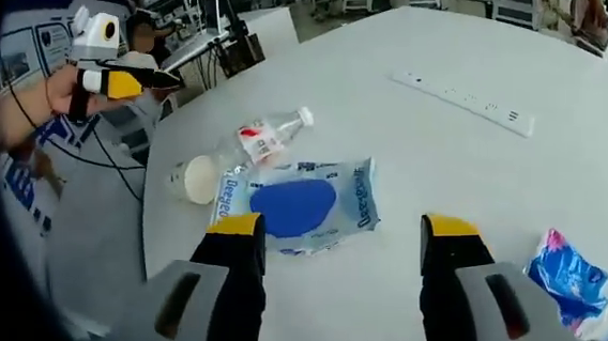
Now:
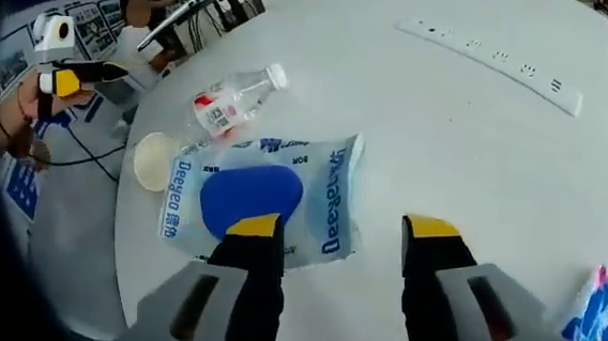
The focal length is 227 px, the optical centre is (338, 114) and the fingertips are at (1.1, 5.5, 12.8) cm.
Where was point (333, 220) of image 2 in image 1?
[363, 207]
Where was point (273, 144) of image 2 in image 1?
[309, 166]
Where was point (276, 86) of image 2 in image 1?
[305, 123]
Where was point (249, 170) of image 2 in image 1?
[291, 184]
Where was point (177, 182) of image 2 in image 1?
[226, 195]
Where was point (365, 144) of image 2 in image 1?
[376, 165]
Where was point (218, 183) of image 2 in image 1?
[265, 195]
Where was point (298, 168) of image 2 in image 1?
[331, 180]
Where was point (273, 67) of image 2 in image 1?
[302, 109]
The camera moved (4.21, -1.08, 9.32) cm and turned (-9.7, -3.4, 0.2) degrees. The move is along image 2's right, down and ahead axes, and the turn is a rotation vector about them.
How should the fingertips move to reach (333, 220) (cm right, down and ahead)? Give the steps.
Same point in image 1: (363, 207)
Lens distortion: small
Without the rotation = (363, 207) rotated by (9.7, 3.4, -0.2) degrees = (375, 165)
Disparity in y = 165 - 220 = -55 px
Pixels from centre = 165 - 114 = 51 px
Depth = (focal length · move down - pixels from centre · move ahead) / disparity = (227 · (-1.08) - 51 · 9.32) / (-55) = (-245.16 - 475.32) / (-55) = -720.48 / (-55) = 13.1 cm
Right of the camera ≈ -0.3 cm
Down from the camera ≈ 6.7 cm
From the fingertips = (right, down, depth) - fingertips = (-0.3, 6.7, 13.1) - (1.1, 5.5, 12.8) = (-1.4, 1.2, 0.3) cm
Between the fingers? maybe
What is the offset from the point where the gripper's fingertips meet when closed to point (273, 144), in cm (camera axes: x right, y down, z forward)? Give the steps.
Same point in image 1: (309, 166)
Lens distortion: small
Without the rotation = (309, 166) rotated by (9.7, 3.4, -0.2) degrees = (323, 127)
Disparity in x = 323 - 273 = 50 px
Pixels from centre = 323 - 338 = -15 px
Depth = (focal length · move right - pixels from centre · move ahead) / disparity = (227 · 4.21 - (-15) · 9.32) / 50 = (955.67 - (-139.8)) / 50 = 1095.47 / 50 = 21.9 cm
Right of the camera ≈ -6.6 cm
Down from the camera ≈ 3.0 cm
From the fingertips = (right, down, depth) - fingertips = (-6.6, 3.0, 21.9) - (1.1, 5.5, 12.8) = (-7.7, -2.5, 9.1) cm
Between the fingers? no
